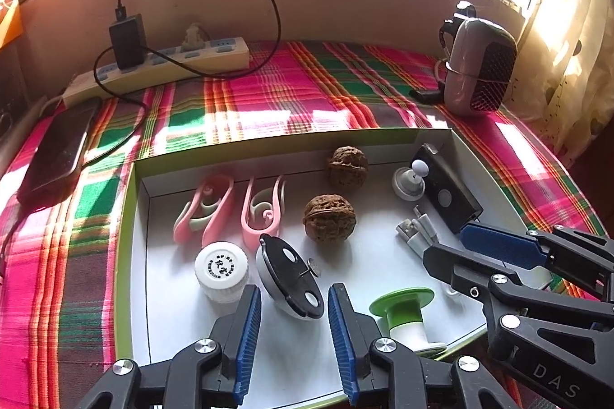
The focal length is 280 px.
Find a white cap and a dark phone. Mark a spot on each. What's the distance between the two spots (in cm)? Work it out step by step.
White cap: pixel (221, 264), depth ≈ 13.0 cm
Dark phone: pixel (61, 160), depth ≈ 18.0 cm
Difference in the image plane ≈ 18.8 cm
Depth difference = 18.0 - 13.0 = 5.0 cm
Total distance = √(difference in the image plane² + depth difference²) = √(18.8² + 5.0²) = 19.5 cm
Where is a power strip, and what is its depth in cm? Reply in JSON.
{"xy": [229, 54], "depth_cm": 28.5}
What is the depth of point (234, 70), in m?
0.301
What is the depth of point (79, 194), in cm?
17.4
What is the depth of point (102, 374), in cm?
10.6
